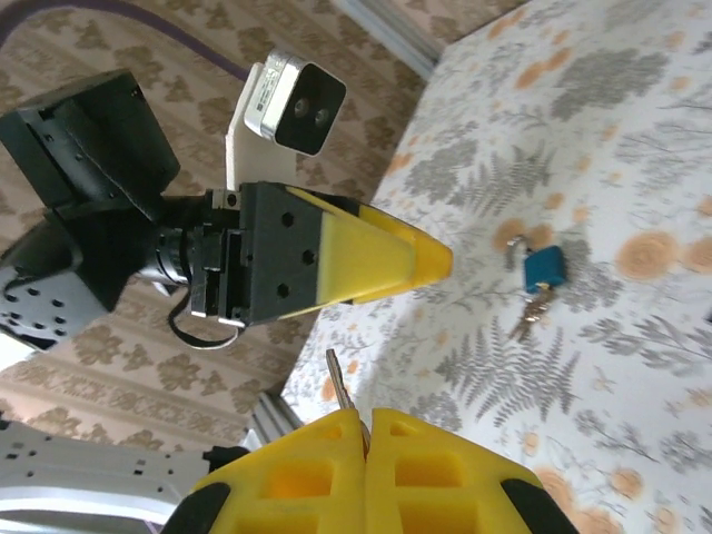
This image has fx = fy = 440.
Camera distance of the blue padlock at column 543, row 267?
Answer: 0.38 metres
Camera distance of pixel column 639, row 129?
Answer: 0.38 metres
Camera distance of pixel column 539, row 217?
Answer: 0.43 metres
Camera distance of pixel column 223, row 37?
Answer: 0.72 metres
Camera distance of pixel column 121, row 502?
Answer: 0.39 metres
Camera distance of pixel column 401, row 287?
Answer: 0.17 metres
